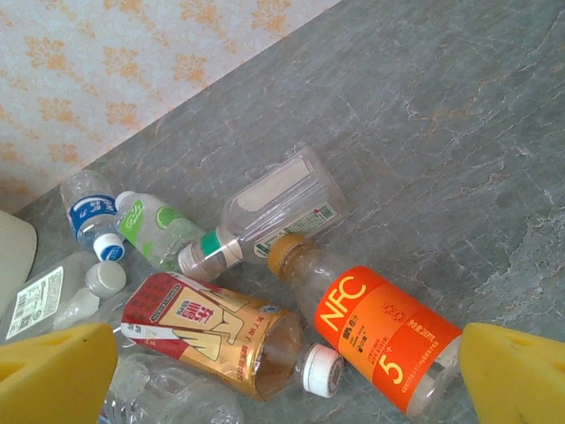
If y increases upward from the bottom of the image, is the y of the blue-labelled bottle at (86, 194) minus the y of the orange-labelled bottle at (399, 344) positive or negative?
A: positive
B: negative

A: positive

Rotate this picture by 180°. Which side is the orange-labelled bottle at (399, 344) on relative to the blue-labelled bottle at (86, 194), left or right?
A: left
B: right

A: left

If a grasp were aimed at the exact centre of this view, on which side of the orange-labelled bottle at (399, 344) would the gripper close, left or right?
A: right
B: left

B: left

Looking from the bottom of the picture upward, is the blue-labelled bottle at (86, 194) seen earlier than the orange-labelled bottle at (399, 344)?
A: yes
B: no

B: no

